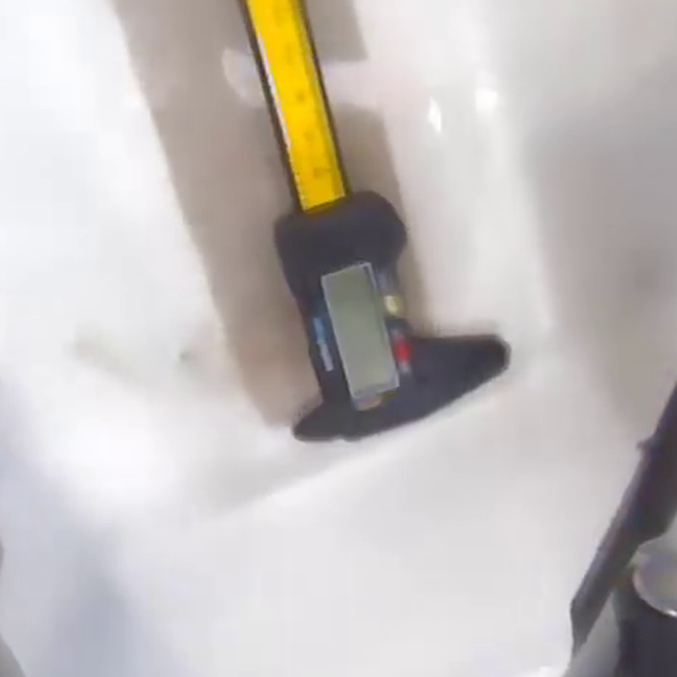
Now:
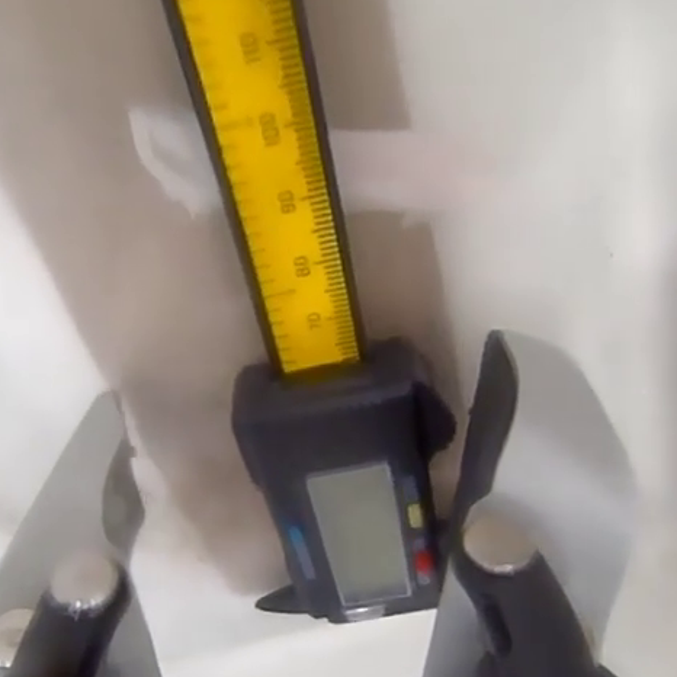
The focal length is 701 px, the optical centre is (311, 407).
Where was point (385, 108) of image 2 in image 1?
[352, 45]
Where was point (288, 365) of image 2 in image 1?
[305, 203]
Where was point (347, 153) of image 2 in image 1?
[336, 73]
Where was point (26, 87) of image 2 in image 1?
[167, 35]
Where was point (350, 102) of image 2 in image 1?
[336, 44]
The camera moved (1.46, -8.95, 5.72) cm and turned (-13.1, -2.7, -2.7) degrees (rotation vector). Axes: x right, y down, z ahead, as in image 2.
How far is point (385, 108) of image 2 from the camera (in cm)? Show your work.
Match in image 1: (352, 45)
Lens distortion: small
Without the rotation = (352, 45) rotated by (13.1, 2.7, 2.7) degrees = (419, -189)
Parallax in y = -189 - 108 = -297 px
Pixels from centre = -189 - 407 = -596 px
Depth = (focal length * move down - pixels from centre * move ahead) / parallax = (701 * (-8.95) - (-596) * 5.72) / (-297) = (-6273.95 - (-3409.12)) / (-297) = -2864.83 / (-297) = 9.6 cm
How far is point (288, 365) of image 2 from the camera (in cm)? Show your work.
Match in image 1: (305, 203)
Lens distortion: small
Without the rotation = (305, 203) rotated by (13.1, 2.7, 2.7) degrees = (354, 14)
Parallax in y = 14 - 365 = -351 px
Pixels from centre = 14 - 407 = -393 px
Depth = (focal length * move down - pixels from centre * move ahead) / parallax = (701 * (-8.95) - (-393) * 5.72) / (-351) = (-6273.95 - (-2247.96)) / (-351) = -4025.99 / (-351) = 11.5 cm
